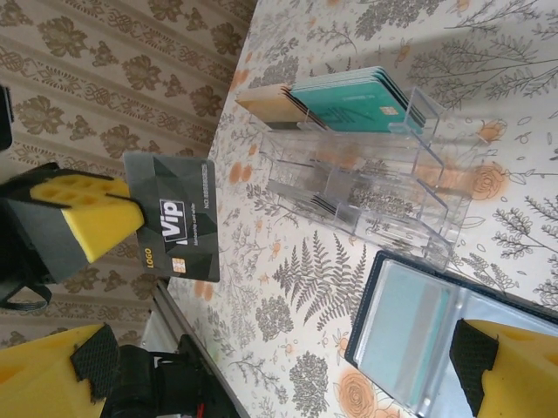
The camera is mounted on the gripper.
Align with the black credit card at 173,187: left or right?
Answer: Left.
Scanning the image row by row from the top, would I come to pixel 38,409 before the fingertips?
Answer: No.
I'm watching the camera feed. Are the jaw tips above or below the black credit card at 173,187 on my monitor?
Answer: Below.
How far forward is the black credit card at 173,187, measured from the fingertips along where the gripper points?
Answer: 113 mm.
